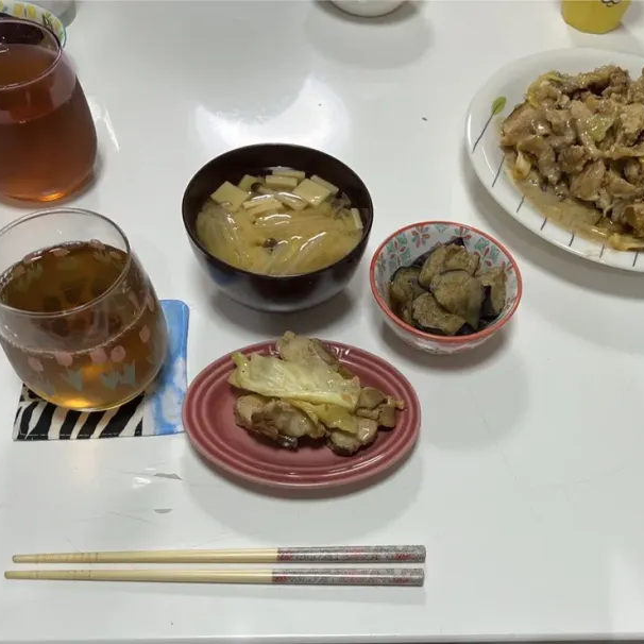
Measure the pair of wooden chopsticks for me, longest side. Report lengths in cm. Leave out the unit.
22.5

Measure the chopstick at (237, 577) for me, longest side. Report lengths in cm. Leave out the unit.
22.4

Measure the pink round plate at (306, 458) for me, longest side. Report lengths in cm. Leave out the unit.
13.3

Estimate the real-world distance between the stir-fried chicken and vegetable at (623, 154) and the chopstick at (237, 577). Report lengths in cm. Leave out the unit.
38.9

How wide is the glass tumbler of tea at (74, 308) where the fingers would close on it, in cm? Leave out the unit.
9.0

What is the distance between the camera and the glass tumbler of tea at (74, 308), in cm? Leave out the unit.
53.0

